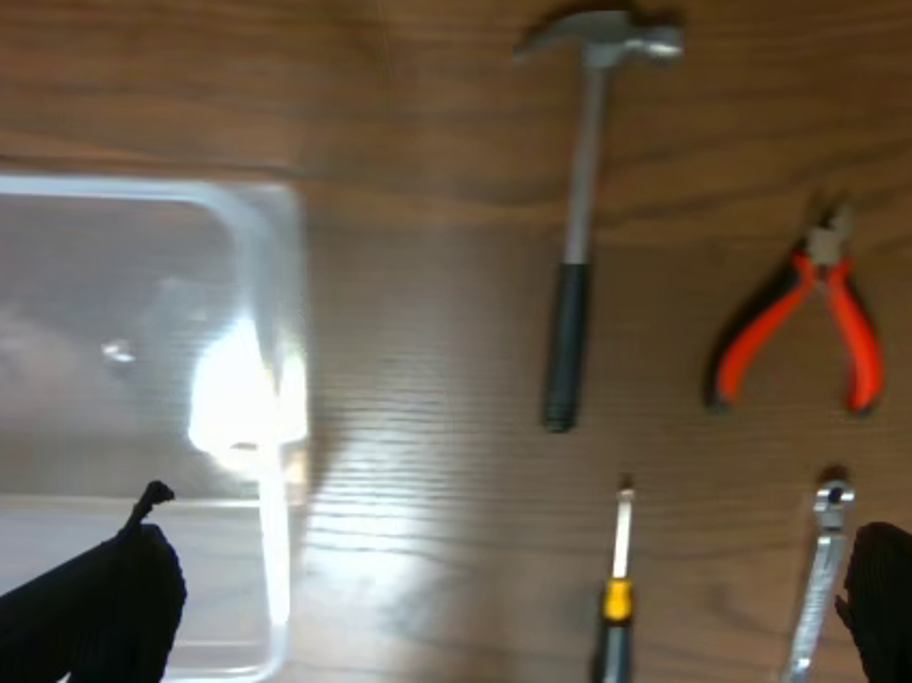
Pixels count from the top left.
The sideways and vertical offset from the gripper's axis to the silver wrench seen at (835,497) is 6 inches to the right and 6 inches down.
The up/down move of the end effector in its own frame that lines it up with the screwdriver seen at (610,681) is 10 inches down.
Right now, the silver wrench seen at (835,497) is 12 inches from the gripper tips.
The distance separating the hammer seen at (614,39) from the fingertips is 9 inches.
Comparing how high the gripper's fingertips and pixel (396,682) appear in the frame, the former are higher.
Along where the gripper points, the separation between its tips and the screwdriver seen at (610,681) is 7 inches.
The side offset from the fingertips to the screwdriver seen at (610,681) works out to 2 inches to the right.
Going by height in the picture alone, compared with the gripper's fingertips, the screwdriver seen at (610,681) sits lower.
